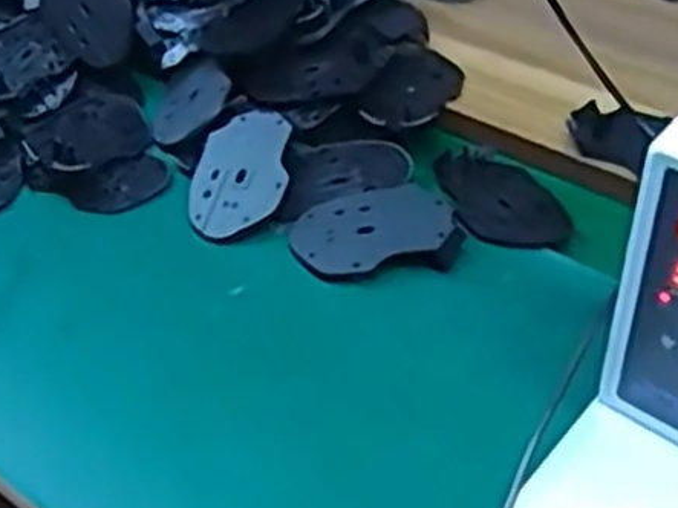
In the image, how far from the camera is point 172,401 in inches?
25.56

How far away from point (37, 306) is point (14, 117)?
0.196 metres

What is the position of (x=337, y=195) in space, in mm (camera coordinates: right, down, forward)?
(-2, -44, 758)

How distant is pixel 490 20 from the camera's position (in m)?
0.925

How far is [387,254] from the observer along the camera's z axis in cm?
70.9

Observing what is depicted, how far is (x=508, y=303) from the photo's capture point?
2.272 ft

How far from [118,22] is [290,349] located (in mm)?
352

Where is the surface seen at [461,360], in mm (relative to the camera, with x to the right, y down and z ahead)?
(73, 64, 661)

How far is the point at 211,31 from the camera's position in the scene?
2.826 feet

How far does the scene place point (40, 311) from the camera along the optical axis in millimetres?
700

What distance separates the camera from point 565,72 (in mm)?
866

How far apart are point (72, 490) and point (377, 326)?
0.214 meters

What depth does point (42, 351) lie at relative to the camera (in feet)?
2.225

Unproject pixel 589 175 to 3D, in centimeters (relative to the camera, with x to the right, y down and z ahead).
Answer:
(18.1, -5.9, 78.3)

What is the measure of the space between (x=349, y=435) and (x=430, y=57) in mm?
370

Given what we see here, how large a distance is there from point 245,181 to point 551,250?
219 millimetres

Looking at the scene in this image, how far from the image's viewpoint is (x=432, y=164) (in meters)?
0.794

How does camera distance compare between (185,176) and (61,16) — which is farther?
(61,16)

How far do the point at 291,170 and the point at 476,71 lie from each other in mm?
193
